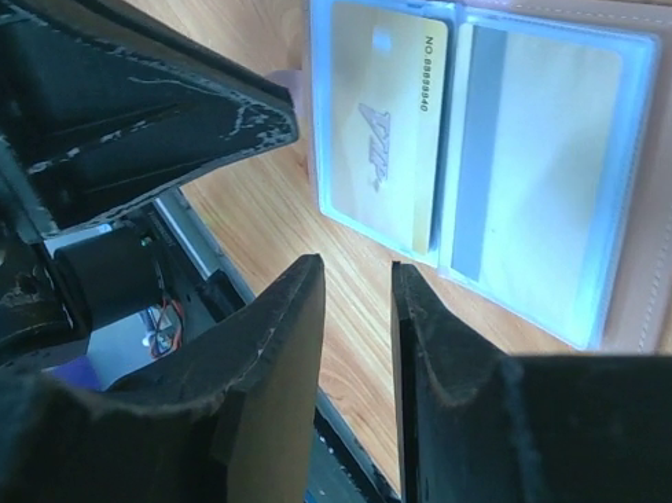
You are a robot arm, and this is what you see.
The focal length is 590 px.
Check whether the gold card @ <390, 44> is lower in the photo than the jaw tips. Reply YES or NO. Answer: NO.
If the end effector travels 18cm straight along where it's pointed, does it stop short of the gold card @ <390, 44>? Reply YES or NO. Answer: NO.
